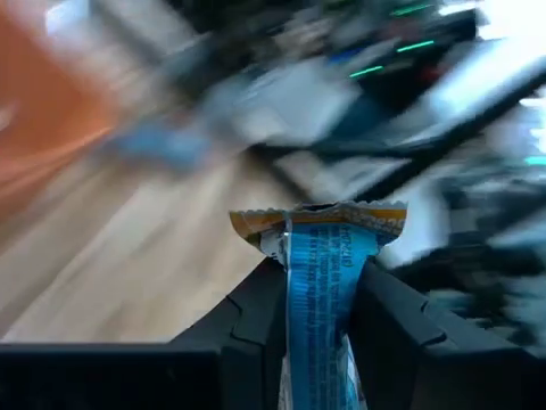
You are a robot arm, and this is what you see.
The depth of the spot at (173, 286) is 40 cm.
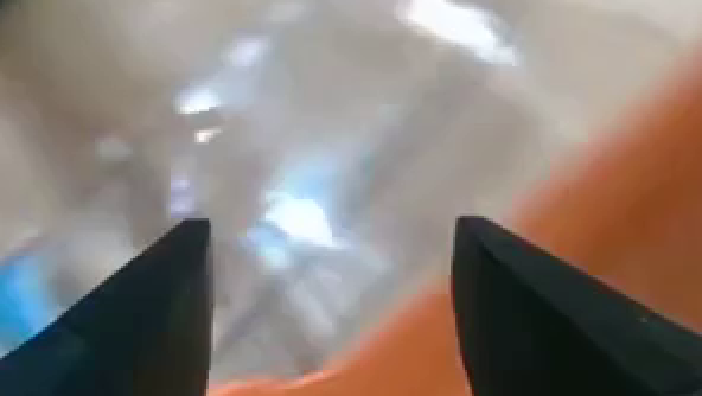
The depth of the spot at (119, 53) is 43 cm.
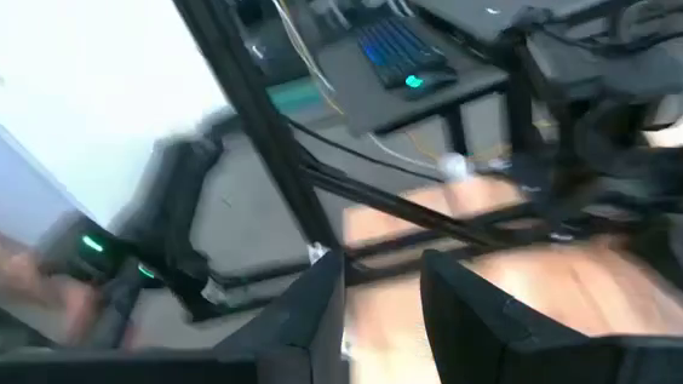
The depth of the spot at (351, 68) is 115 cm.
